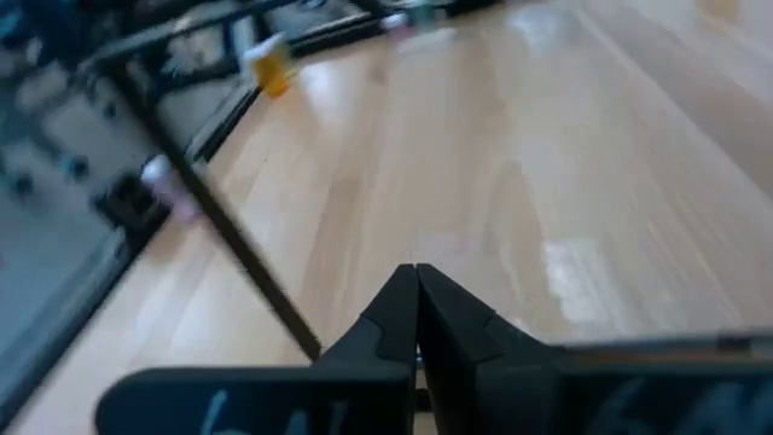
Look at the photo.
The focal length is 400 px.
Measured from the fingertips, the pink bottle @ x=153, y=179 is 335 mm away.
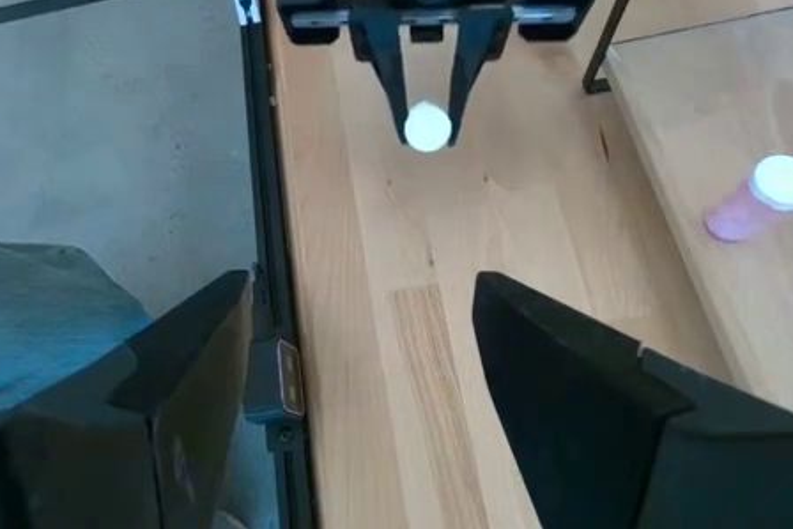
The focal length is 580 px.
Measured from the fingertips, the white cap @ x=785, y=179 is 285 mm away.
